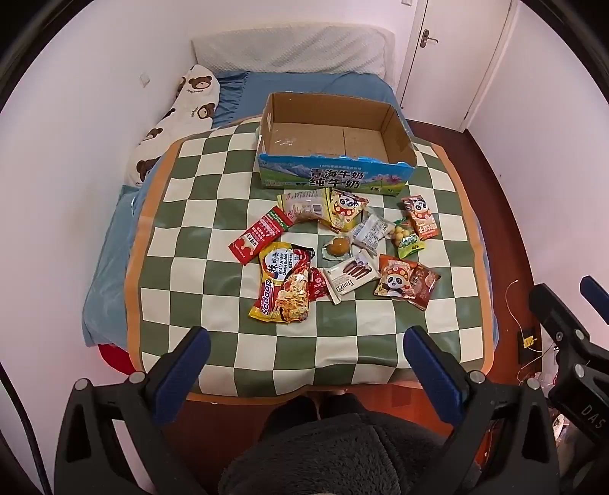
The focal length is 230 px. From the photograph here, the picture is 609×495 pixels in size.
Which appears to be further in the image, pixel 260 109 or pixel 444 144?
pixel 444 144

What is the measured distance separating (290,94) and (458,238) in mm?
377

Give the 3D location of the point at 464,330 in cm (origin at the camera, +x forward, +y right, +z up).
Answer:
(25.1, 21.3, -10.2)

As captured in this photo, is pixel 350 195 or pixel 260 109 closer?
pixel 350 195

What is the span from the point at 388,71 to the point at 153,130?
1.731 m

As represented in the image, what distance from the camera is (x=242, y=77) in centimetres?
133.3

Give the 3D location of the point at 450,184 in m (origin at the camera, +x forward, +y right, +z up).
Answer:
(0.354, 0.262, 0.126)

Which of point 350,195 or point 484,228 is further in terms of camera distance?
point 484,228

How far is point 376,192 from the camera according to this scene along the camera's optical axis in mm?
336

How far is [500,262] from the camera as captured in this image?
1253mm

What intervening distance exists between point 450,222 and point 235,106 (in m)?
1.410

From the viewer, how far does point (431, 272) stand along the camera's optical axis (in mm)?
286

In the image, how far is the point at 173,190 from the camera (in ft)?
1.197

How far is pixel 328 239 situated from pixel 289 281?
0.083 metres

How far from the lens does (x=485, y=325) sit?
25.0 cm

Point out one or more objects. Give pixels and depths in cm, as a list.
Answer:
- cardboard box [335, 168]: 29.2 cm
- checkered mat [213, 183]: 36.6 cm

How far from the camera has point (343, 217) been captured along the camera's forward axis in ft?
1.049

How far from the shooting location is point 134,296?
286mm
